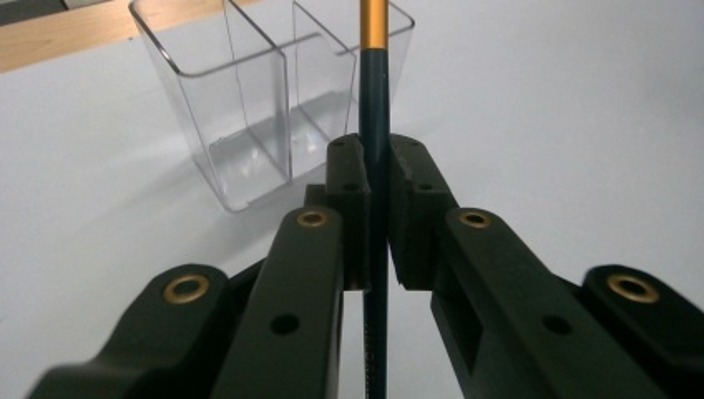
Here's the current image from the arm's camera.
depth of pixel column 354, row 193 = 8.3cm
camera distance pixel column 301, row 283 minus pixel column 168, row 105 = -19.9cm
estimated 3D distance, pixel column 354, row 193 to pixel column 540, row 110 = 27.6cm
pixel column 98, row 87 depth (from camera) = 26.4cm
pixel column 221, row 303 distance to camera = 6.2cm
